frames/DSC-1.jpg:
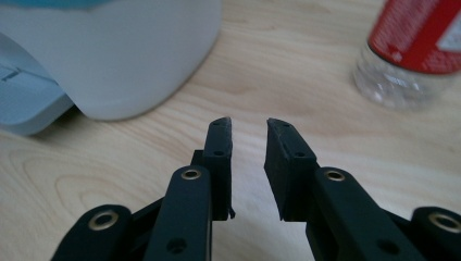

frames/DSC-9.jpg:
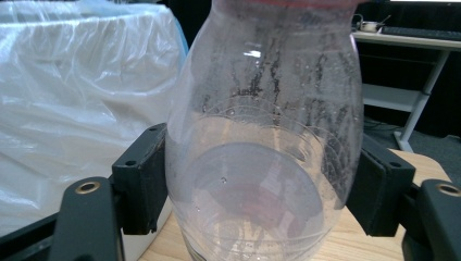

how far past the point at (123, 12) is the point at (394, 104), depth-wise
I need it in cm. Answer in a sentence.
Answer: The point at (394, 104) is 136.0 centimetres farther back.
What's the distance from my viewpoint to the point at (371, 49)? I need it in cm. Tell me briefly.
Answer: Somewhere near 151.1 centimetres.
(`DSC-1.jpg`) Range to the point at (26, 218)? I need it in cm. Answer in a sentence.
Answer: The camera is 13.2 centimetres from the point at (26, 218).
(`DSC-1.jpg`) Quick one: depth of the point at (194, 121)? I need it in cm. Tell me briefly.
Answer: Roughly 17.3 centimetres from the viewpoint.
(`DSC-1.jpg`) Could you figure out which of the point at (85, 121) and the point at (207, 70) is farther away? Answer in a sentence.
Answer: The point at (207, 70) lies farther out.
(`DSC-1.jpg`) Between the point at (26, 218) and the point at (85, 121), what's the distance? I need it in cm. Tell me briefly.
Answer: Straight line: 7.0 centimetres.
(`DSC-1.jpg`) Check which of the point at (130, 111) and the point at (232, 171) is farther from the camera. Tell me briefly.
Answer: The point at (130, 111).
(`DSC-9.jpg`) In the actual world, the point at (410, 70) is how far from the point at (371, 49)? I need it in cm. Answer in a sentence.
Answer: I'd say 27.1 centimetres.
